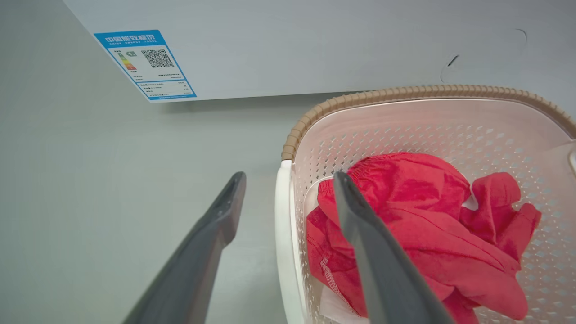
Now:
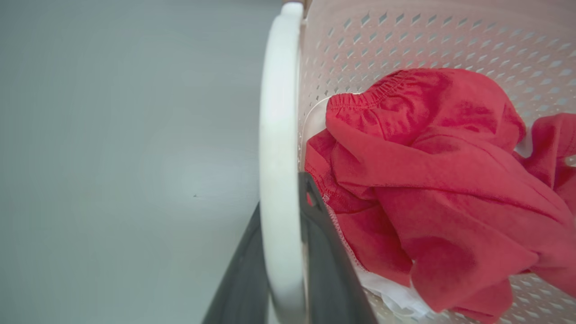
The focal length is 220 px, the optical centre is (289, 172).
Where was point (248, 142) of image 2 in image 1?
[262, 219]
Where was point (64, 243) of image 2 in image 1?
[121, 313]
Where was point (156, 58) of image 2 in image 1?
[193, 163]
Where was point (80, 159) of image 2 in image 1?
[137, 243]
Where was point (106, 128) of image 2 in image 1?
[157, 217]
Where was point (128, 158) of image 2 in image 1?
[173, 240]
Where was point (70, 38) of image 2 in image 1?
[132, 154]
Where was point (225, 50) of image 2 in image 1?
[241, 153]
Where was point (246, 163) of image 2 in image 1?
[262, 235]
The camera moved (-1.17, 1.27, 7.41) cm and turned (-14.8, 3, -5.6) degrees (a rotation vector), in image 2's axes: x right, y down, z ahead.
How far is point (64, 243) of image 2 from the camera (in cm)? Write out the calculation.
Same point in image 1: (121, 313)
Lens distortion: too large to triangulate
Depth ≈ 19.8 cm
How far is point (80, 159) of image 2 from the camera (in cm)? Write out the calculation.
Same point in image 1: (137, 243)
Lens distortion: too large to triangulate
Depth ≈ 20.7 cm
